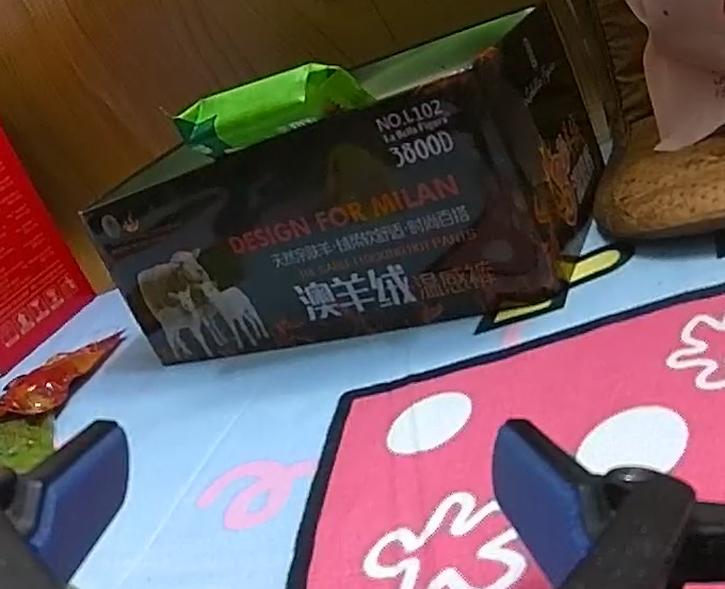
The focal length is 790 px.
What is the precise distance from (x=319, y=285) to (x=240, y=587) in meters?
0.14

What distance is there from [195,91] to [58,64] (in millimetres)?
111

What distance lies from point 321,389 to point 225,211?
83 mm

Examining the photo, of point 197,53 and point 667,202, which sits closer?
point 667,202

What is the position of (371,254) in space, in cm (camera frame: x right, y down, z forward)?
(0.3, -1.5, 29.9)

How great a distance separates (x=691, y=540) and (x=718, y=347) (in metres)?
0.14

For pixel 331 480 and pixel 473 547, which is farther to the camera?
pixel 331 480

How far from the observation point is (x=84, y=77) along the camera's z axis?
504 millimetres

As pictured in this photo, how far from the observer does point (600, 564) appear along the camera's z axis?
0.245 ft

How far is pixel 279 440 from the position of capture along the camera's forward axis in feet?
0.91

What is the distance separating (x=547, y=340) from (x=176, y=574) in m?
0.14

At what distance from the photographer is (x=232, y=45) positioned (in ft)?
1.50

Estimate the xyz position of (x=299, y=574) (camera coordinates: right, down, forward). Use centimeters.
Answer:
(-1.7, 7.7, 20.7)

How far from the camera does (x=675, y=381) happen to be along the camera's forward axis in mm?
206

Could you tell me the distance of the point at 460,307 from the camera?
0.973 feet

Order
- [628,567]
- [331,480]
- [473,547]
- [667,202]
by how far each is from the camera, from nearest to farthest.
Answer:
1. [628,567]
2. [473,547]
3. [331,480]
4. [667,202]

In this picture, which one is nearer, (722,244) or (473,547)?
(473,547)

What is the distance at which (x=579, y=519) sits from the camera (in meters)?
0.09

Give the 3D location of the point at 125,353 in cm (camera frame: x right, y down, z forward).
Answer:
(-13.1, 3.4, 42.6)

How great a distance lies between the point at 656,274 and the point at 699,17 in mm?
115

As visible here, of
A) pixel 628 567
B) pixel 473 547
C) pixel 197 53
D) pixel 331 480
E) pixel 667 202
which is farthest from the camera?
pixel 197 53

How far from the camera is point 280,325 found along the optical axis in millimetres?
337

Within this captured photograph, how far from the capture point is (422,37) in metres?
0.42
